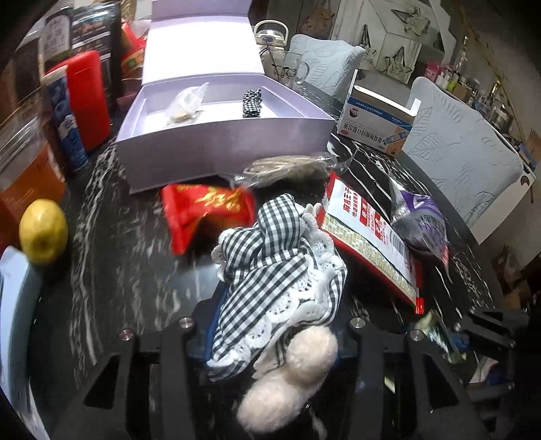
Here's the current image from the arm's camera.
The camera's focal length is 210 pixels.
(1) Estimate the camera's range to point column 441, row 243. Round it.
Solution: Somewhere near 0.13m.
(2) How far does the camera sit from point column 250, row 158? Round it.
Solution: I'd estimate 0.20m.
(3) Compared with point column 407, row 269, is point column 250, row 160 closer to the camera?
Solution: no
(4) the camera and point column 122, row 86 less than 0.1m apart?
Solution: no
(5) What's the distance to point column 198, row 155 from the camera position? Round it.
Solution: I'd say 0.17m.
